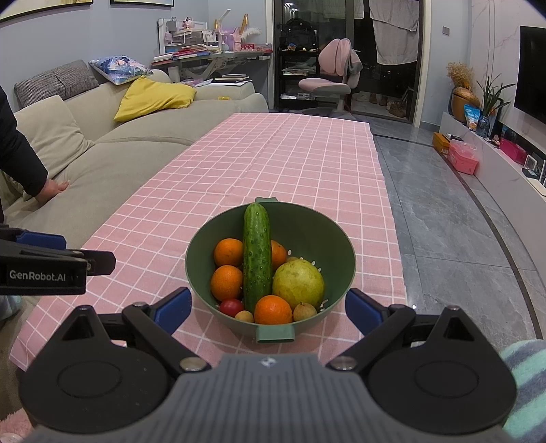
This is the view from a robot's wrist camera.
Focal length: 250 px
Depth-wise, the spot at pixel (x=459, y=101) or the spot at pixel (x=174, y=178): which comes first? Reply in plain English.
Between the spot at pixel (x=459, y=101) and the spot at pixel (x=174, y=178), the one more in the foreground is the spot at pixel (x=174, y=178).
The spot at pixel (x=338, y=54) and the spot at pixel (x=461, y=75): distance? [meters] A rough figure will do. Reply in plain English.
Measured in 3D, the distance from the spot at pixel (x=338, y=54) to the spot at pixel (x=461, y=75) is 1.3 meters.
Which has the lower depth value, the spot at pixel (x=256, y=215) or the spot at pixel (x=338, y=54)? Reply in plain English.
Between the spot at pixel (x=338, y=54) and the spot at pixel (x=256, y=215), the nearer to the camera turns out to be the spot at pixel (x=256, y=215).
